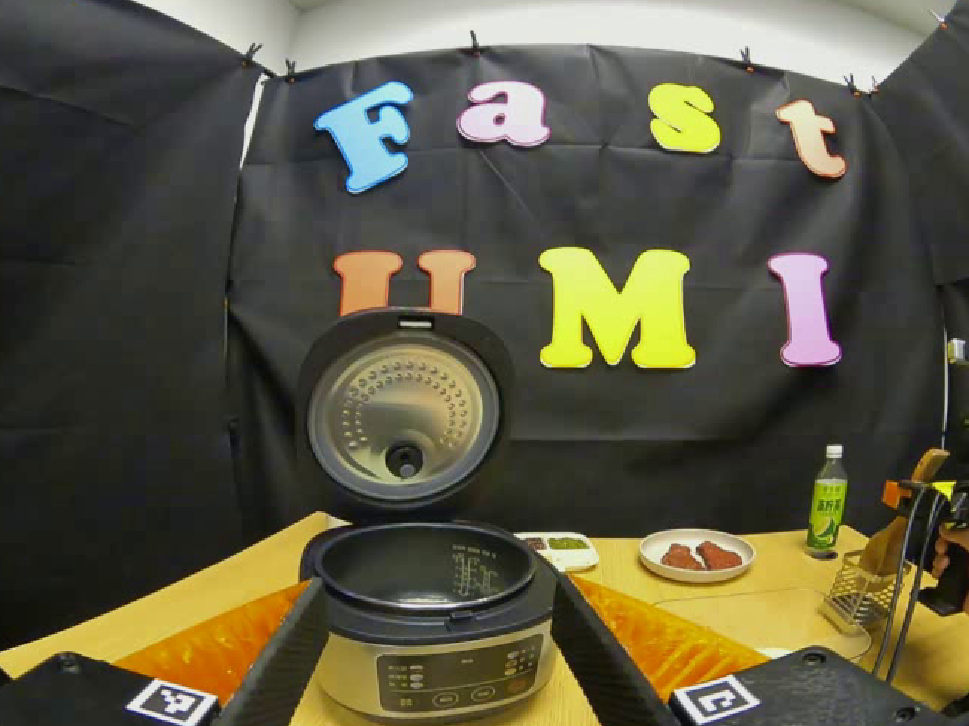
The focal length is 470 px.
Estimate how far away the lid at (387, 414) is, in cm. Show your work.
Real span ≈ 20.2 cm
Opposite edges: (300, 414), (504, 414)
Apparent span = 504 - 300 = 204 px
Depth = focal length × real span / apparent span = 470 × 20.2 / 204 = 46.5 cm
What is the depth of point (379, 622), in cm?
28.3
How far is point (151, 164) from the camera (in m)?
0.748
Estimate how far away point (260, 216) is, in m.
0.980
